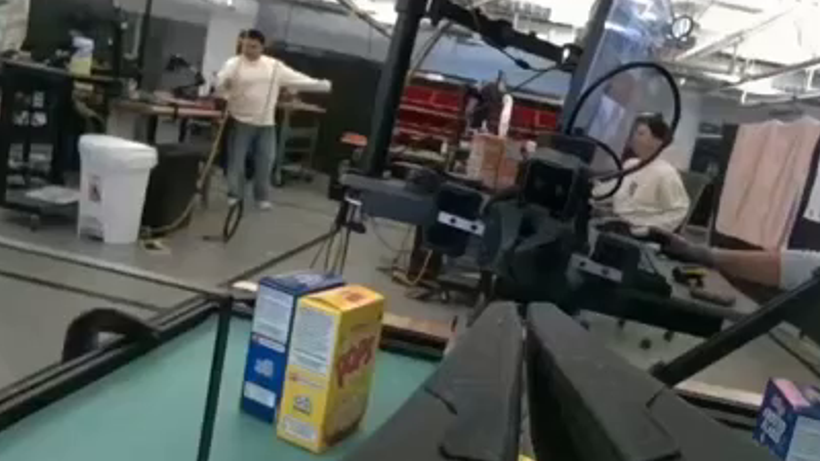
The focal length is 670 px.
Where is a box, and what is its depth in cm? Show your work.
Location: (341, 314)
Opposite edges: (314, 451), (344, 288)
Size in the image = sqrt((344 - 314)**2 + (451 - 288)**2) = 166 px
True size ~ 13.3 cm
Distance = focal length * true size / size in the image = 670 * 13.3 / 166 = 53.7 cm
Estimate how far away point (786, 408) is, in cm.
52.0
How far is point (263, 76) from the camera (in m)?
4.29
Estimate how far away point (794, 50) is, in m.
4.38
